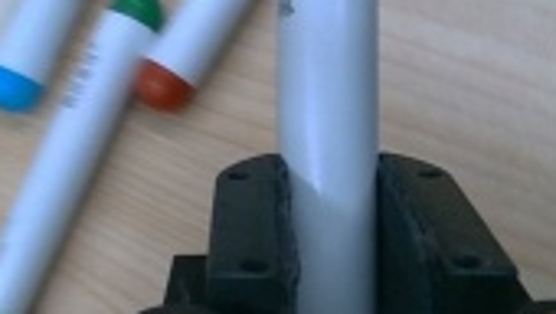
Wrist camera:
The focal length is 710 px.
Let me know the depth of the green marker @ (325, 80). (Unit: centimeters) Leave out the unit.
10.3
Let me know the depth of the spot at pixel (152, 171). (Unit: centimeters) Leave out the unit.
18.8
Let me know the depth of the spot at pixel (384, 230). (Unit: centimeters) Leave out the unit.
9.9
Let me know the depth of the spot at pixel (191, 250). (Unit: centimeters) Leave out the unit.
18.4
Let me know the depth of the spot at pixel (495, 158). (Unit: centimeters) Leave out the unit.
18.3
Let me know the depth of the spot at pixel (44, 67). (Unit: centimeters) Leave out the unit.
18.3
